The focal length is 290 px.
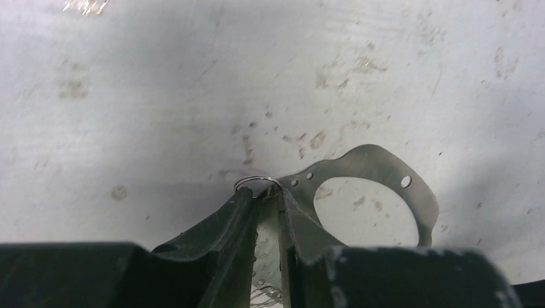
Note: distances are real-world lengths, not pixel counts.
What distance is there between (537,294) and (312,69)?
20.1cm

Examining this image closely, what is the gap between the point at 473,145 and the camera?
0.670ft

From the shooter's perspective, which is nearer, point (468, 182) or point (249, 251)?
point (249, 251)

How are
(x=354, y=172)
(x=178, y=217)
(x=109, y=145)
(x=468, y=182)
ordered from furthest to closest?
(x=468, y=182)
(x=354, y=172)
(x=178, y=217)
(x=109, y=145)

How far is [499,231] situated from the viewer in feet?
0.848

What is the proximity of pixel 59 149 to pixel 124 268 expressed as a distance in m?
0.108

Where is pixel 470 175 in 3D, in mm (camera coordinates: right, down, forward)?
(149, 16, 215)

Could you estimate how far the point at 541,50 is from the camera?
7.70 inches

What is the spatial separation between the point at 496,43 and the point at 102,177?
9.17 inches

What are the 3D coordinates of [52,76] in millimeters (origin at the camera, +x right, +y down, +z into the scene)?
(-81, -29, 107)

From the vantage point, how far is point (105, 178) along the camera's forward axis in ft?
0.411

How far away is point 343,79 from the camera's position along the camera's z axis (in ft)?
0.491

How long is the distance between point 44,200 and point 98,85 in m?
0.054

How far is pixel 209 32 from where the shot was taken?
0.396 feet

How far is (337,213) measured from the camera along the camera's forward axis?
180 millimetres

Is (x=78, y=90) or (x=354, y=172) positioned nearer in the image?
(x=78, y=90)

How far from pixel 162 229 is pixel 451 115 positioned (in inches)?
7.34

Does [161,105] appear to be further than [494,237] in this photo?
No

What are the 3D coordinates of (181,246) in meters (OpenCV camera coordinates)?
(-0.023, 0.023, 0.073)

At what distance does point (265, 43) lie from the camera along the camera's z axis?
0.130 metres

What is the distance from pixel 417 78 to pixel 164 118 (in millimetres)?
139

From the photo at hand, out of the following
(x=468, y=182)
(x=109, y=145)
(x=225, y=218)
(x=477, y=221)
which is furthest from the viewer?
(x=477, y=221)

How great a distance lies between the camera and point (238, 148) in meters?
0.142
